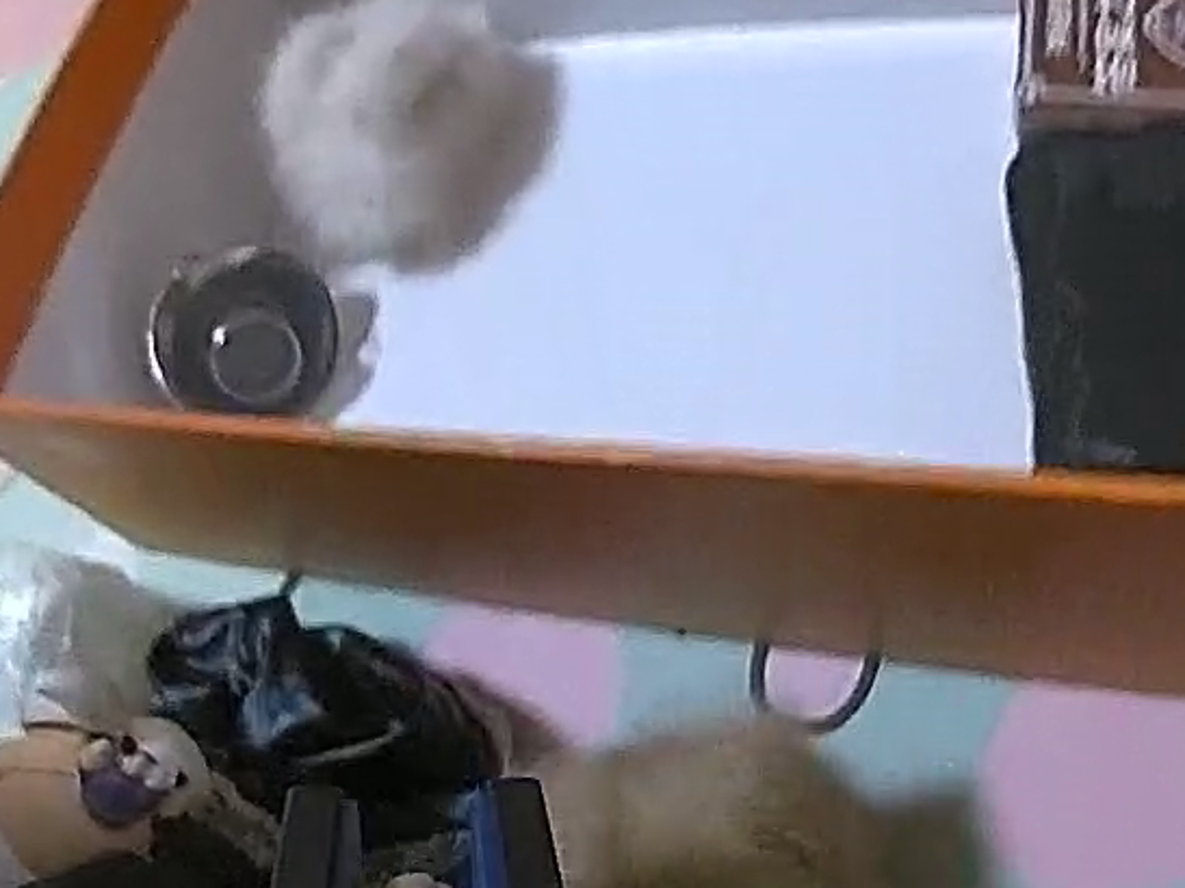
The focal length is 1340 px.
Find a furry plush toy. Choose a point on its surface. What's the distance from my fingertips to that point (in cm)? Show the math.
Where the fingertips would meet: at (408, 854), depth ≈ 12.9 cm
Furry plush toy: at (404, 118), depth ≈ 25.2 cm
Forward = object depth - fingertip depth = 25.2 - 12.9 = 12.3 cm
Right of the fingertips ≈ 0.0 cm
Down from the fingertips ≈ -10.7 cm
Straight-line distance = √(forward² + right² + down²) = √(12.3² + 0.0² + (-10.7)²) = 16.3 cm
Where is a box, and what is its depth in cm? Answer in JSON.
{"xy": [728, 371], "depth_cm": 22.1}
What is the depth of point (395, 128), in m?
0.252
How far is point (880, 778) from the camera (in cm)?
18.0
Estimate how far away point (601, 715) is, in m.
0.206
